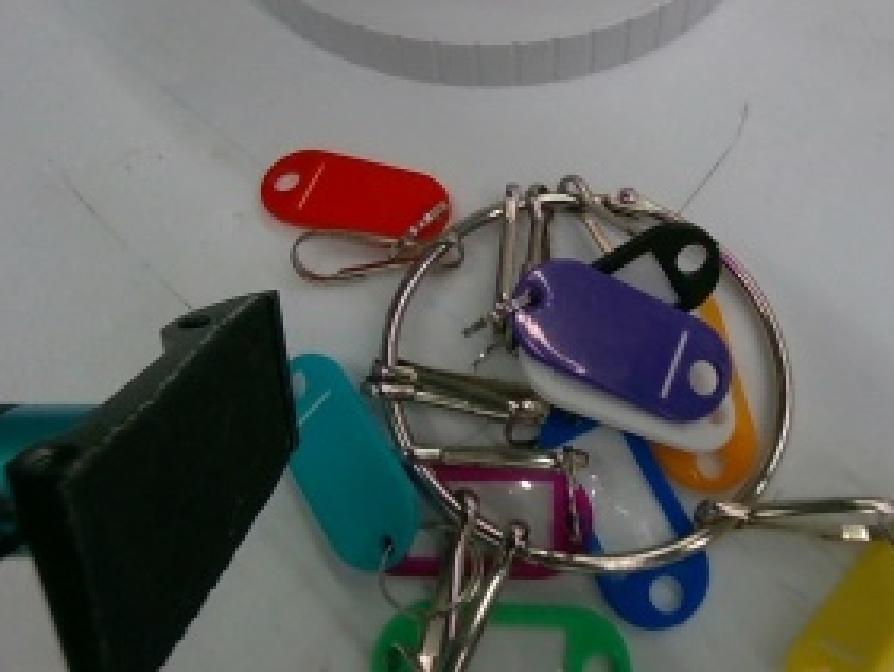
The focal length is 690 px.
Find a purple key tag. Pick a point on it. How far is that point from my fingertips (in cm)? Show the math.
Where the fingertips would meet: pixel (598, 329), depth ≈ 11.2 cm
Purple key tag: pixel (602, 332), depth ≈ 13.4 cm
Forward = object depth - fingertip depth = 13.4 - 11.2 = 2.2 cm
Right of the fingertips ≈ 0.3 cm
Down from the fingertips ≈ 0.2 cm
Total distance = √(forward² + right² + down²) = √(2.2² + 0.3² + 0.2²) = 2.2 cm
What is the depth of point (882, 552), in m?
0.13
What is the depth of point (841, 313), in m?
0.16
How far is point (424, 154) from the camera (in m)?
0.18
